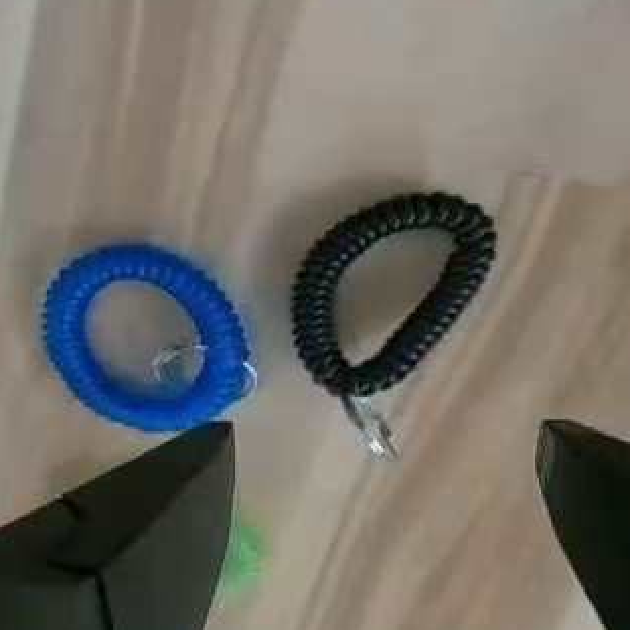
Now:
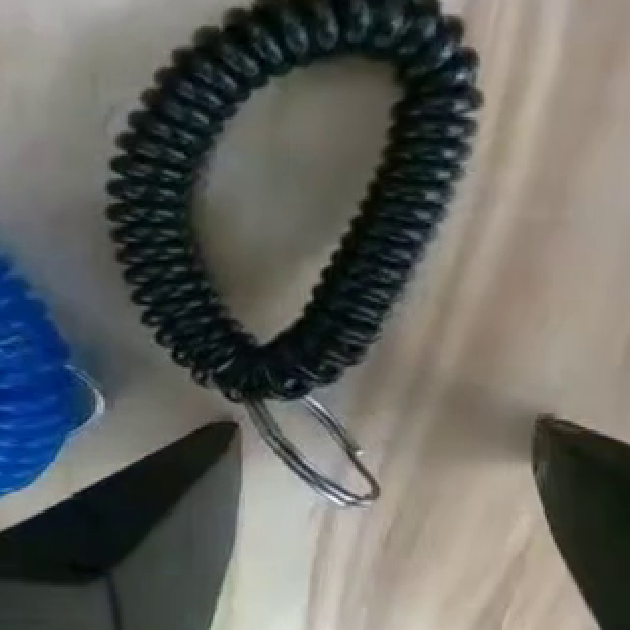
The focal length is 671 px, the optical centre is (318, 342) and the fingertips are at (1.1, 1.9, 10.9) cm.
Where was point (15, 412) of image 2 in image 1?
[211, 384]
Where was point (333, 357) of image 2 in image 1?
[390, 376]
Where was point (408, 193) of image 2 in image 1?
[447, 298]
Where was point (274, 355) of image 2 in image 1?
[359, 372]
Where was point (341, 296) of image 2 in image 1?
[402, 346]
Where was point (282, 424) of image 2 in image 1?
[358, 409]
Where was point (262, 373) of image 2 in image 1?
[351, 381]
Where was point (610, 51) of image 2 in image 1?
[567, 240]
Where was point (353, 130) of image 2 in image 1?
[425, 262]
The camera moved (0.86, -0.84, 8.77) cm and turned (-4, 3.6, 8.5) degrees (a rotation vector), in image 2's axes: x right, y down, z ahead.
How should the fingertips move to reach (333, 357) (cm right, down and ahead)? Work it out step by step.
Same point in image 1: (390, 376)
Lens distortion: small
Corrected for the turn = (390, 376) rotated by (4, -3.6, -8.5) degrees = (348, 321)
Shift in y = 321 - 357 = -36 px
Pixels from centre = 321 - 342 = -21 px
Depth = (focal length * move down - pixels from centre * move ahead) / shift = (671 * (-0.84) - (-21) * 8.77) / (-36) = (-563.64 - (-184.17)) / (-36) = -379.47 / (-36) = 10.5 cm
Right of the camera = (x - centre x) * depth / focal length = (333 - 318) * 10.5 / 671 = 0.2 cm
Down from the camera = (y - centre y) * depth / focal length = (357 - 342) * 10.5 / 671 = 0.2 cm
From the fingertips = (right, down, depth) - fingertips = (0.2, 0.2, 10.5) - (1.1, 1.9, 10.9) = (-0.9, -1.7, -0.4) cm
Between the fingers? maybe
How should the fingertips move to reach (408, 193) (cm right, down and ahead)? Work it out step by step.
Same point in image 1: (447, 298)
Lens distortion: small
Corrected for the turn = (447, 298) rotated by (4, -3.6, -8.5) degrees = (393, 236)
Shift in y = 236 - 193 = 43 px
Pixels from centre = 236 - 342 = -106 px
Depth = (focal length * move down - pixels from centre * move ahead) / shift = (671 * (-0.84) - (-106) * 8.77) / 43 = (-563.64 - (-929.62)) / 43 = 365.98 / 43 = 8.5 cm
Right of the camera = (x - centre x) * depth / focal length = (408 - 318) * 8.5 / 671 = 1.1 cm
Down from the camera = (y - centre y) * depth / focal length = (193 - 342) * 8.5 / 671 = -1.9 cm
From the fingertips = (right, down, depth) - fingertips = (1.1, -1.9, 8.5) - (1.1, 1.9, 10.9) = (0.0, -3.8, -2.4) cm
Between the fingers? no
